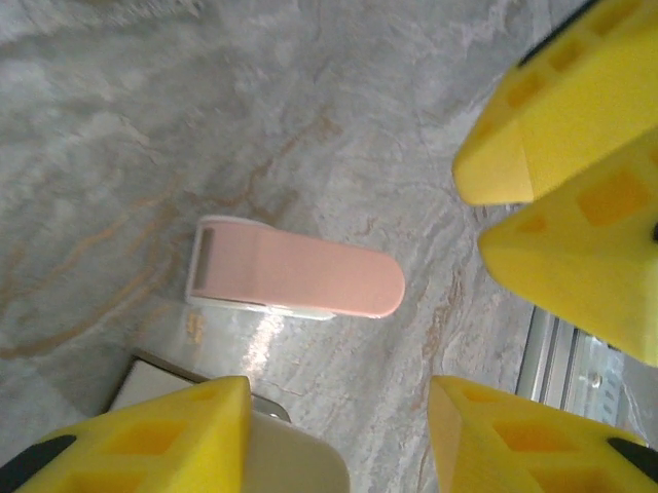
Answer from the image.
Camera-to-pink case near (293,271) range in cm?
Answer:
11.9 cm
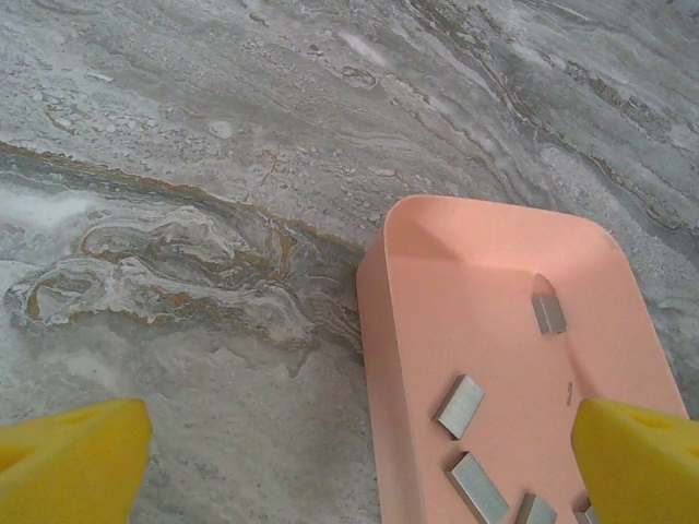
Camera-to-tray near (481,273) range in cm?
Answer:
22.0 cm
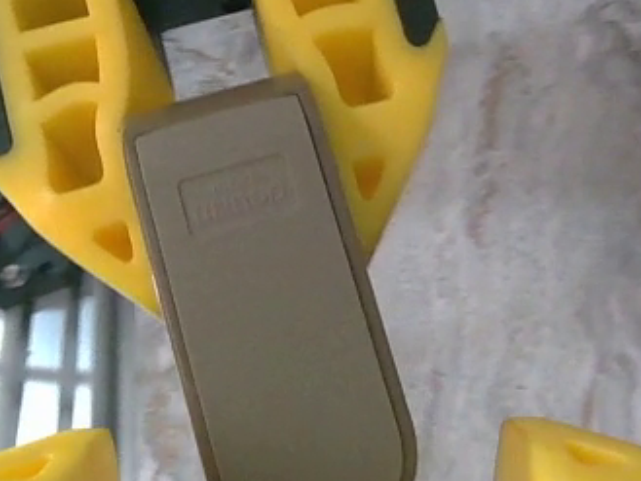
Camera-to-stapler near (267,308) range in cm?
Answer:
9.9 cm
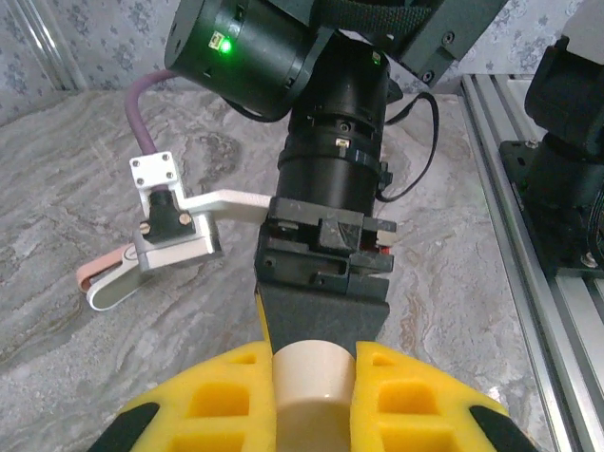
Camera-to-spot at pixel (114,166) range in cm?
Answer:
48.0 cm
